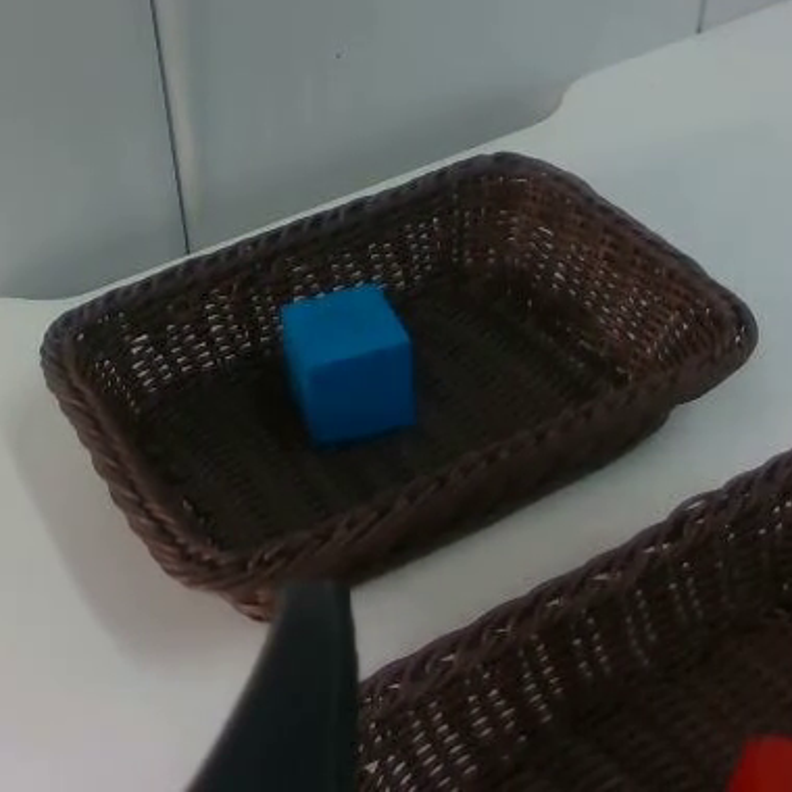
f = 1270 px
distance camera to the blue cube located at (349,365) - 571 millimetres
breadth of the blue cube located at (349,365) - 58 millimetres
